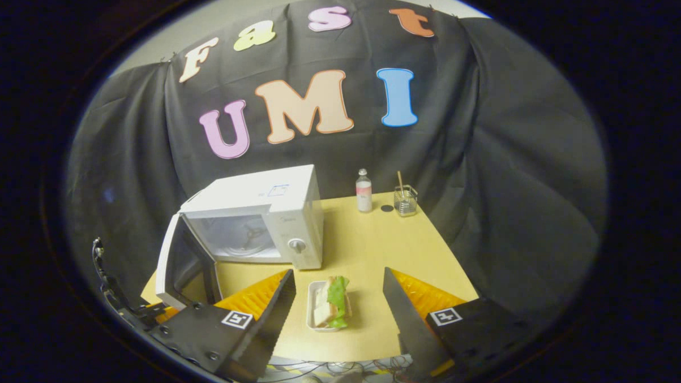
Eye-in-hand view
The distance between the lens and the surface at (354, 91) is 0.595 meters.
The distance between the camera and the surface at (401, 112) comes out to 0.640 meters.
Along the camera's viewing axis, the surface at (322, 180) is 0.796 meters out.
